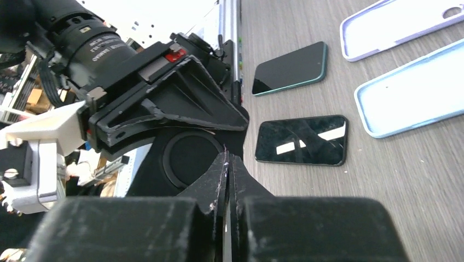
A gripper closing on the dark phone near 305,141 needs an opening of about 7 cm.
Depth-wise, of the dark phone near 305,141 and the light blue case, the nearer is the light blue case.
